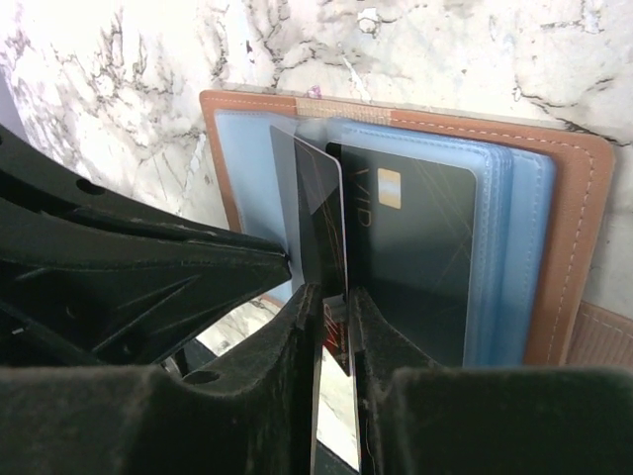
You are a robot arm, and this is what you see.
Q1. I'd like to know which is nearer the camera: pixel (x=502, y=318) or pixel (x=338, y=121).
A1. pixel (x=502, y=318)

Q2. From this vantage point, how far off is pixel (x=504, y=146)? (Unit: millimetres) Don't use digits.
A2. ninety-nine millimetres

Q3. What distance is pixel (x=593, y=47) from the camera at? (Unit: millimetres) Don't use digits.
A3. eighty-two millimetres

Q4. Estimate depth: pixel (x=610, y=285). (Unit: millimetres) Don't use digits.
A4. ninety-five millimetres

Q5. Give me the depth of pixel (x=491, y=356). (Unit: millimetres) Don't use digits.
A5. one hundred eighteen millimetres

